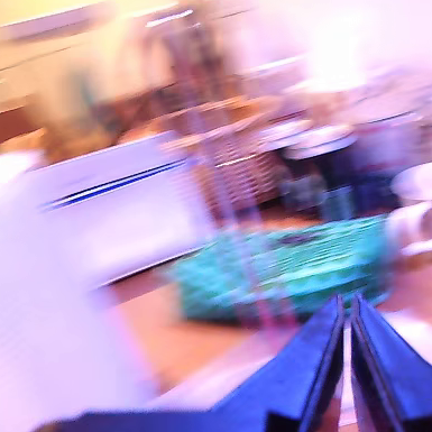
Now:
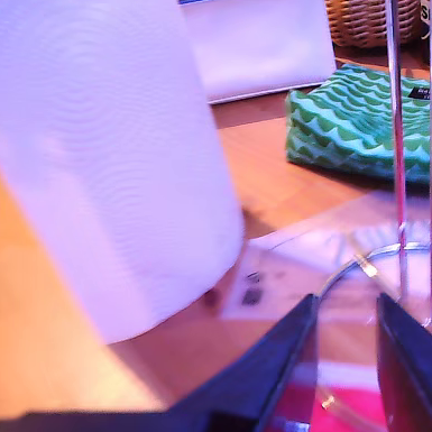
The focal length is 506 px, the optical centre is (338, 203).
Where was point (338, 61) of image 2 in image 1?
[215, 223]
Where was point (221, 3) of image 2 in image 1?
[101, 200]
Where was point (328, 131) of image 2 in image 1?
[213, 286]
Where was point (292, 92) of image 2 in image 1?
[178, 259]
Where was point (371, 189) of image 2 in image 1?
[259, 327]
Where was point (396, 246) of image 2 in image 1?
hidden
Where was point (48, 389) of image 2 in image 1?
out of view
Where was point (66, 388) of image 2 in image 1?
out of view
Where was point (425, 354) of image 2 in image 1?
on the gripper
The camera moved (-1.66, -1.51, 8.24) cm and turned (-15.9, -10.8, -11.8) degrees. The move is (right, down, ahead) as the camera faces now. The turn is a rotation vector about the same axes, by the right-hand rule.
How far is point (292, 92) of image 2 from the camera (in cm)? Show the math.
In image 1: (178, 259)
Lens distortion: small
With the camera's turn undone = (178, 259) rotated by (15.9, 10.8, 11.8) degrees = (283, 95)
Parallax in x = 283 − 292 = -9 px, too small to triangulate
Estimated depth ≈ 41.1 cm
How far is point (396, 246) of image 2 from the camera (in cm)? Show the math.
In image 1: hidden, so can't triangulate
Estimated depth ≈ 35.0 cm
